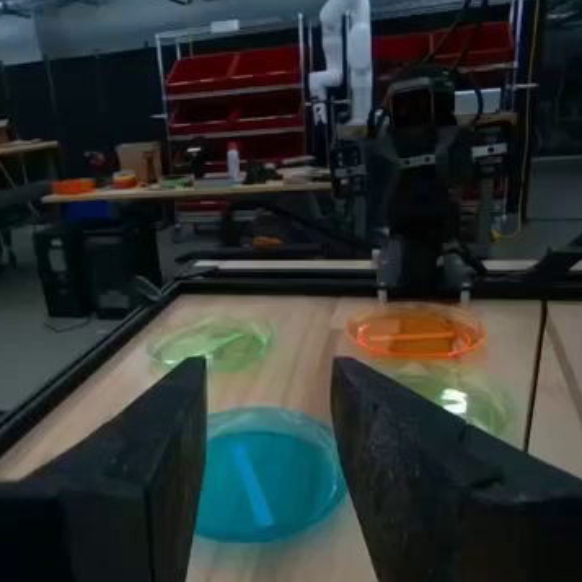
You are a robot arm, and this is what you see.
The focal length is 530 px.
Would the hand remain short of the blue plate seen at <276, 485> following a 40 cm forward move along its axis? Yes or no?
No
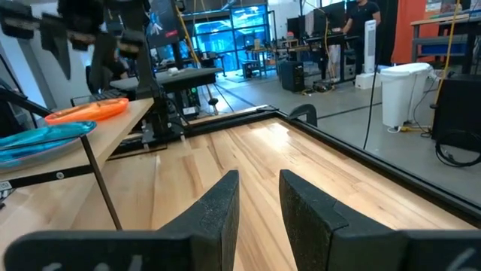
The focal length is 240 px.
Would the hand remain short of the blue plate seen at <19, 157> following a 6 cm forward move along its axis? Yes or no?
Yes
